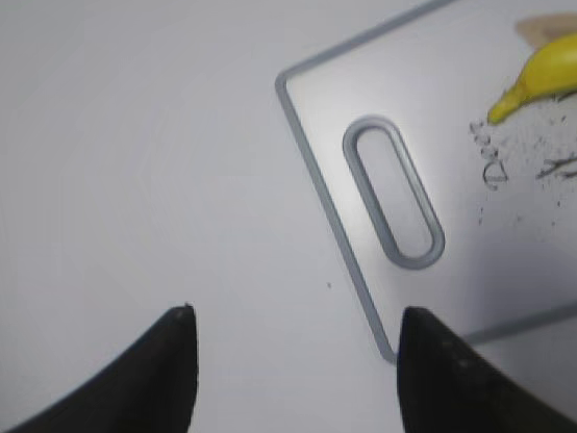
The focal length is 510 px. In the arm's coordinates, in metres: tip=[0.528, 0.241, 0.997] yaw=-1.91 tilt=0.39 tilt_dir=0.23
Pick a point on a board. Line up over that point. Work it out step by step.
Board: pixel (451, 189)
Spot straight below the gripper: (366, 249)
Gap right in the image ≈ 0.055 m
Gap up in the image ≈ 0.040 m
Image right, in the arm's axes = (cos(yaw), sin(yaw)) = (cos(-1.91), sin(-1.91)) = (-0.333, -0.943)
Image up, in the arm's axes = (-sin(yaw), cos(yaw)) = (0.943, -0.333)
Move = gap right × image right + gap up × image up = 0.055 × (-0.333, -0.943) + 0.040 × (0.943, -0.333) = (0.019, -0.065) m
Target = tip + move = (0.528, 0.241) + (0.019, -0.065) = (0.547, 0.176) m
Length of the move = √(0.019² + (-0.065)²) = 0.068 m
Lined up before the move (within 0.02 m)? 0.068 ≥ 0.02, so no
